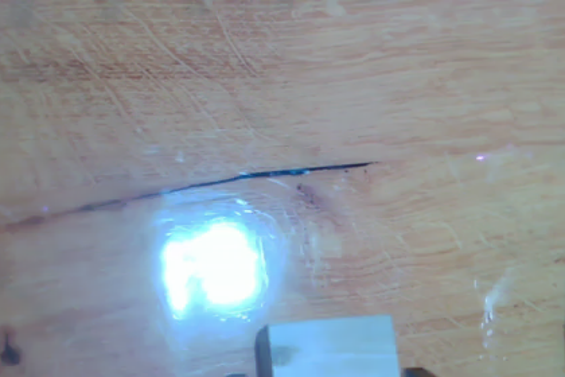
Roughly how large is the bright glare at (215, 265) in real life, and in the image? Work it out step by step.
Real span ≈ 4.7 cm
Edge pixels: (164, 273), (259, 260)
Span in pixels = √((259 - 164)² + (273 - 260)²) = 96 px
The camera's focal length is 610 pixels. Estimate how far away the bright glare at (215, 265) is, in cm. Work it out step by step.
Distance from the camera = focal length × real span / span in pixels = 610 × 4.7 / 96 = 29.9 cm
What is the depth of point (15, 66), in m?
0.311
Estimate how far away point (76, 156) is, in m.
0.304
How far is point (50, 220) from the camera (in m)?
0.298
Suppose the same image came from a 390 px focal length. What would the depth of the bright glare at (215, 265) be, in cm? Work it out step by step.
Distance from the camera = focal length × real span / span in pixels = 390 × 4.7 / 96 = 19.1 cm
